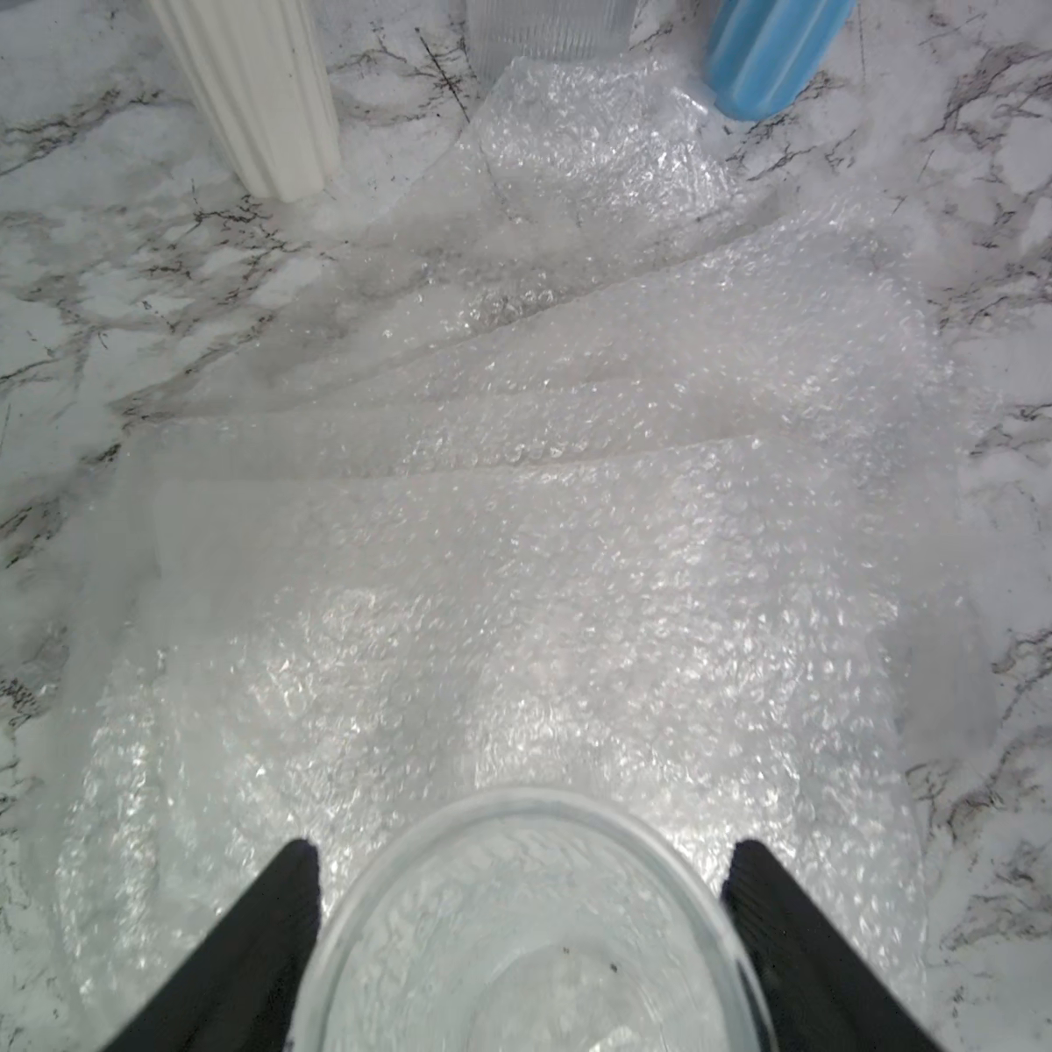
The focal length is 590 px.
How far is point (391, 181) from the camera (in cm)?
29.6
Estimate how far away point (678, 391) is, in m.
0.294
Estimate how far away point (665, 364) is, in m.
0.295
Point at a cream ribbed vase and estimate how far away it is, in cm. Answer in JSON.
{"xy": [248, 53], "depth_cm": 21.8}
